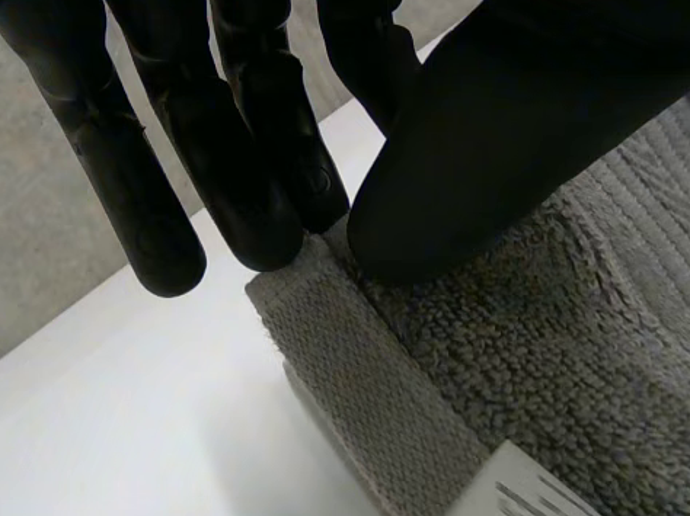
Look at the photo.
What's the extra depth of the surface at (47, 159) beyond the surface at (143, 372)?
About 0.155 m.
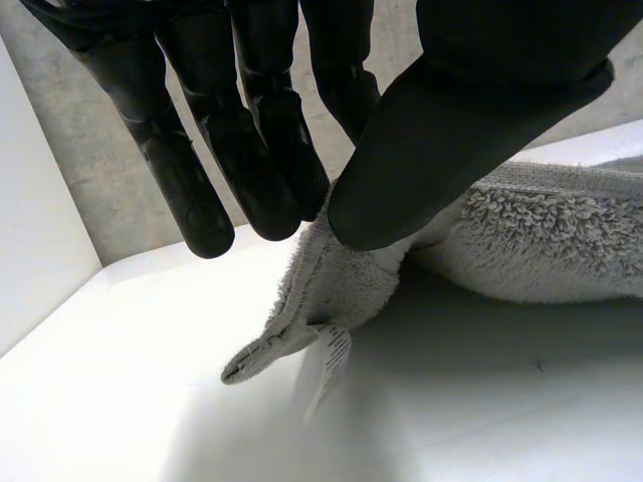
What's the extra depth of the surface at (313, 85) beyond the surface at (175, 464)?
About 0.402 m.
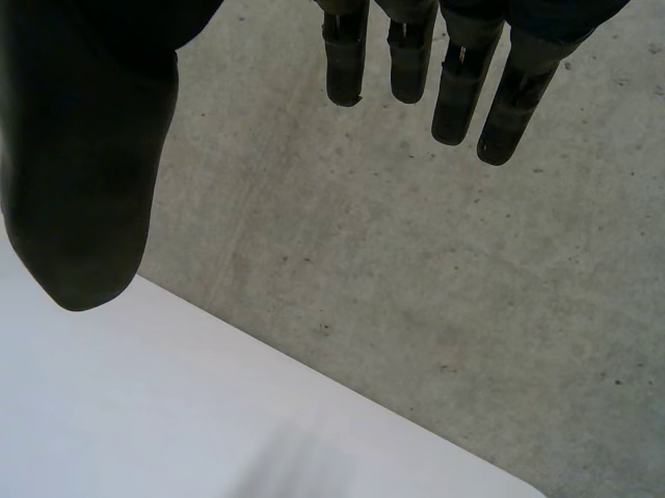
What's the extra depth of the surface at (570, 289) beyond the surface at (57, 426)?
About 0.178 m.
